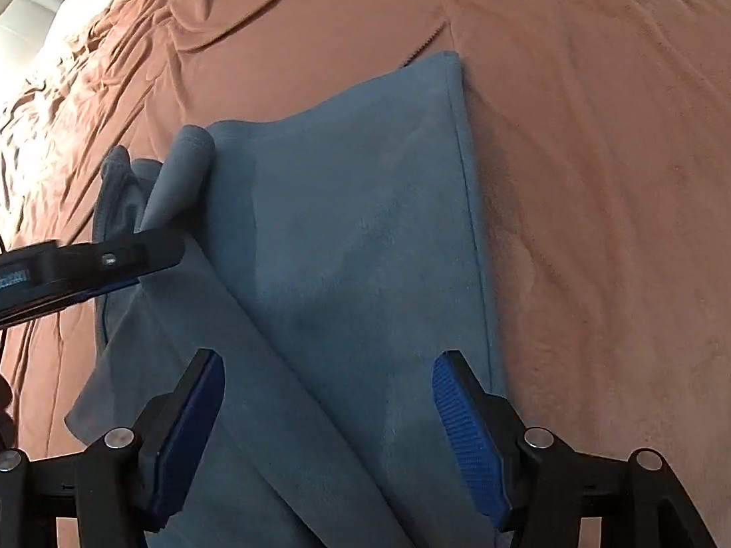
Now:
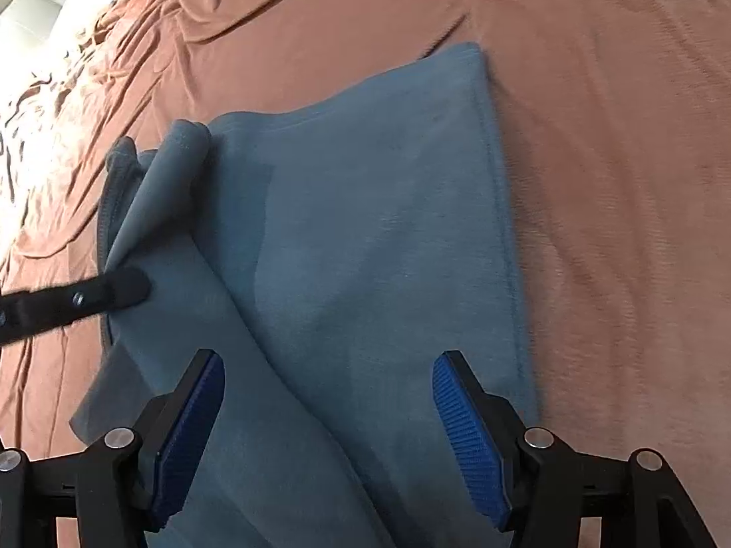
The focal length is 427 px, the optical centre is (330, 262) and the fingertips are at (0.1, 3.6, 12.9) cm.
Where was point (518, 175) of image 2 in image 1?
[491, 181]
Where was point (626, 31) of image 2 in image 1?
[604, 37]
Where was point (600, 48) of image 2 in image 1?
[576, 55]
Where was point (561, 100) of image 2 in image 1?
[535, 106]
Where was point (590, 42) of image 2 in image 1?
[567, 48]
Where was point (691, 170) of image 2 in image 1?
[664, 173]
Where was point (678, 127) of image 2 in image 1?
[651, 131]
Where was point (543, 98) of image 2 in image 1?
[518, 105]
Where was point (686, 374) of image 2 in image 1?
[656, 371]
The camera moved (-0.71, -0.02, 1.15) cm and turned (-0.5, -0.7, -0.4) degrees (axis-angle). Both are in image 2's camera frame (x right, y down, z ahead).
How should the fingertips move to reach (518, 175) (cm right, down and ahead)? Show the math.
Same point in image 1: (491, 181)
Lens distortion: too large to triangulate
Estimated depth ≈ 21.1 cm
Right of the camera ≈ 10.1 cm
Down from the camera ≈ -4.7 cm
Offset = (right, down, depth) - fingertips = (10.1, -4.7, 21.1) - (0.1, 3.6, 12.9) = (10.0, -8.3, 8.2) cm
Is that point where the fingertips would close? no
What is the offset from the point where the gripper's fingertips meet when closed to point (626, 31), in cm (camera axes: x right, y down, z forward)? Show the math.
Same point in image 1: (604, 37)
Lens distortion: too large to triangulate
Estimated depth ≈ 19.0 cm
Right of the camera ≈ 18.7 cm
Down from the camera ≈ -14.6 cm
Offset = (right, down, depth) - fingertips = (18.7, -14.6, 19.0) - (0.1, 3.6, 12.9) = (18.6, -18.2, 6.1) cm
Is that point where the fingertips would close? no
